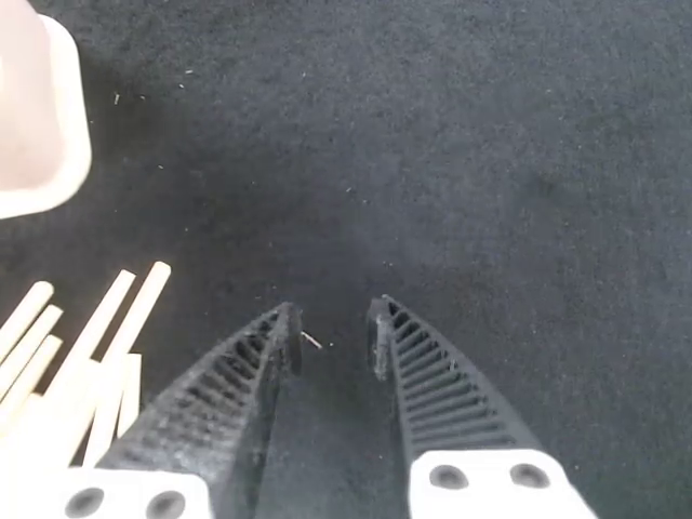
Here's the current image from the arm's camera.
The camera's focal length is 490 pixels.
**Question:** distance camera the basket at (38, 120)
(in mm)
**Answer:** 147 millimetres.

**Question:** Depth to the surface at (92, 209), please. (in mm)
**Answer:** 162 millimetres.

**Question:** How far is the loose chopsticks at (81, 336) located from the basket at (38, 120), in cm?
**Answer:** 6.7 centimetres.

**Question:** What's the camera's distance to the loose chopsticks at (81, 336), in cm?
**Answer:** 15.2 centimetres.

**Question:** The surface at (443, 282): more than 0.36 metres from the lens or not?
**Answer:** No.

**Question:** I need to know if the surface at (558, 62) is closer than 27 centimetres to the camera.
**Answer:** Yes.

